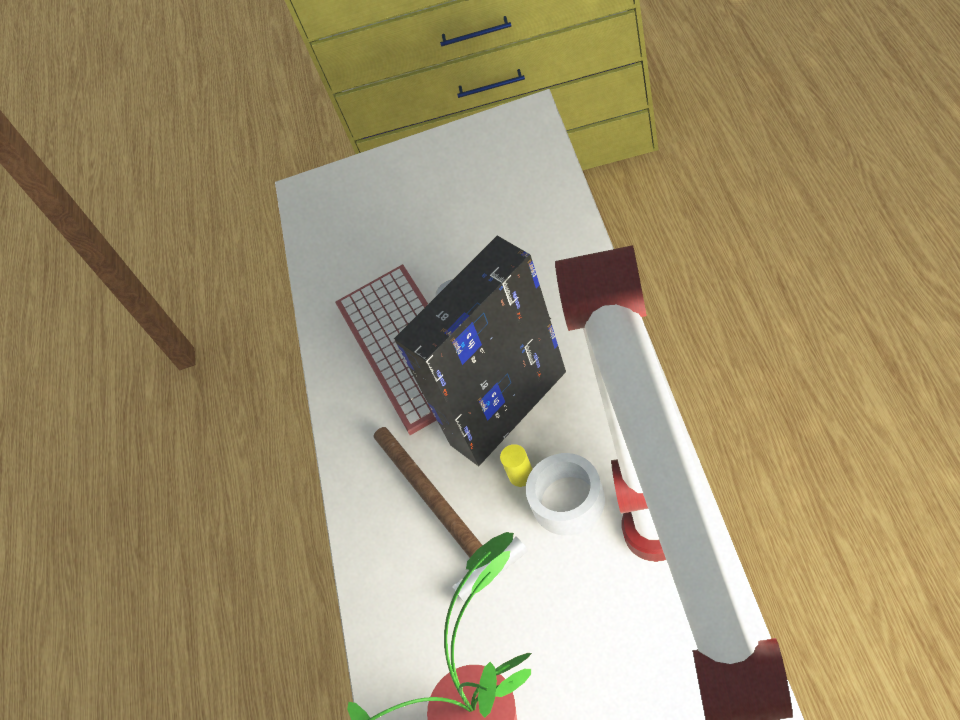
the depth at the hammer at x=442, y=508 in feet? No need to be exact.
Looks like 5 ft.
How far is the spot at x=418, y=297 from where the picture was taken in feet? No need to be exact.
I'd say 6 ft.
What's the distance to the spot at x=174, y=523 from the camera position in feet? No need to be exact.
Around 8 ft.
Give me the difference in range between the spot at x=277, y=17 and the spot at x=443, y=711, the first being farther. I need it in feet. No need to be exact.
Roughly 8 ft.
